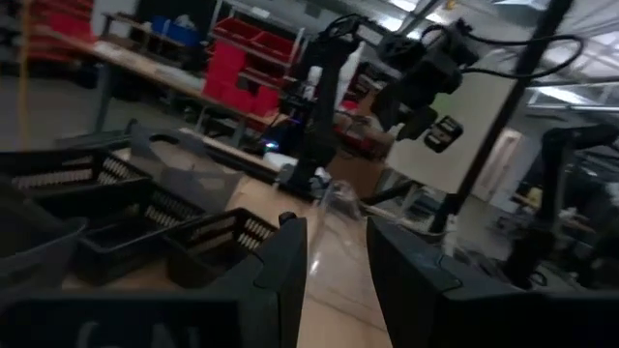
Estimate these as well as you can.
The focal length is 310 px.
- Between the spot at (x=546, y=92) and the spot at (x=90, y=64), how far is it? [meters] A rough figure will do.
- 6.0 metres
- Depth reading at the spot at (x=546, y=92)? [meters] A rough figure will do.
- 4.4 metres
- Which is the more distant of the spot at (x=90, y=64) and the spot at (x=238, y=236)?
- The spot at (x=90, y=64)
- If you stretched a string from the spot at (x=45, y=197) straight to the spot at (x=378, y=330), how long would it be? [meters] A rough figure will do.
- 0.4 metres
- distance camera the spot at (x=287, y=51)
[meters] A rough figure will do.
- 3.5 metres
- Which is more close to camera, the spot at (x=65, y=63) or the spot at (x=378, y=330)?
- The spot at (x=378, y=330)
